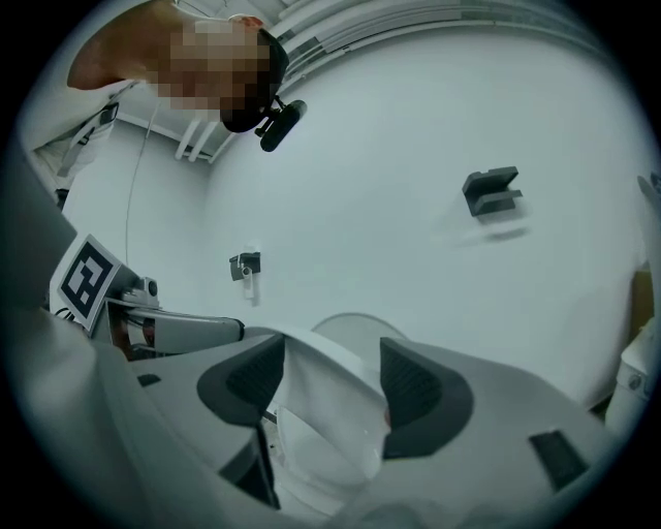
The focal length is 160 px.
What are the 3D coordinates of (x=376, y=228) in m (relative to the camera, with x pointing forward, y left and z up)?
(0.523, -0.154, 0.112)

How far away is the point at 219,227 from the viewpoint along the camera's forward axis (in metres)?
1.171

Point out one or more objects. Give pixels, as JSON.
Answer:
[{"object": "seat", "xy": [320, 413]}]

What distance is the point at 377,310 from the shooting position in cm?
49.6

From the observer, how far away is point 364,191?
0.557 m

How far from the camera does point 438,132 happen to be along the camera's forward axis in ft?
1.383

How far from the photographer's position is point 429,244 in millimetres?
435

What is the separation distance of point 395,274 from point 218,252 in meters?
1.324

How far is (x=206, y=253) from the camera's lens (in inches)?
50.98

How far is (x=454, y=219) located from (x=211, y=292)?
1684 millimetres

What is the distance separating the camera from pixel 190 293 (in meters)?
1.249

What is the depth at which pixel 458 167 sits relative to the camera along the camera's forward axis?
39.3 cm

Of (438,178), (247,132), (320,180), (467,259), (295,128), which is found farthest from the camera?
(247,132)

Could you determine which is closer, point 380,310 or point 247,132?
point 380,310

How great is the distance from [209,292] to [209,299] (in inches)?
2.32

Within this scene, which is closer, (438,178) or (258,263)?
(438,178)

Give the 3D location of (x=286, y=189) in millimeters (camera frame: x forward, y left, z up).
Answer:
(771, 240, 380)

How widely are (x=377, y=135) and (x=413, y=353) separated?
76.4 centimetres
